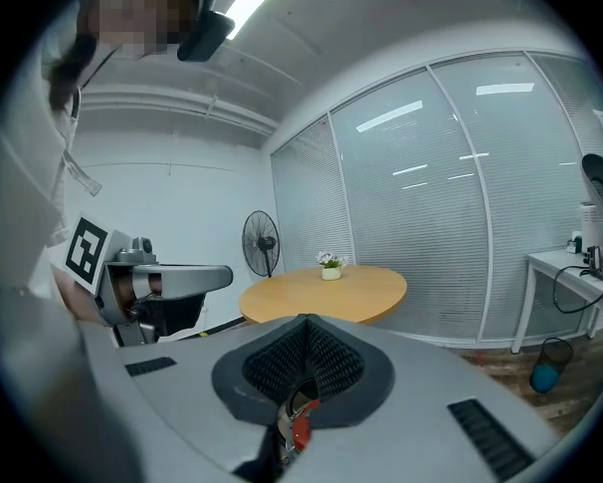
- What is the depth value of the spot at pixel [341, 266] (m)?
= 0.95
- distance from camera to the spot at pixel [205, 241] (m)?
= 1.65
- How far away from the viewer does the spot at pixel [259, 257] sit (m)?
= 1.83
